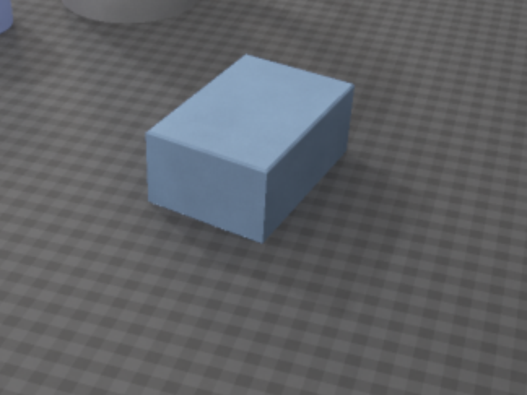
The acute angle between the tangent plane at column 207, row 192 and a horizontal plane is 90 deg.
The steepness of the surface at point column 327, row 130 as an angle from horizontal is 90 deg.
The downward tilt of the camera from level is 35 deg.
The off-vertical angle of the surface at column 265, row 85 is 90 deg.
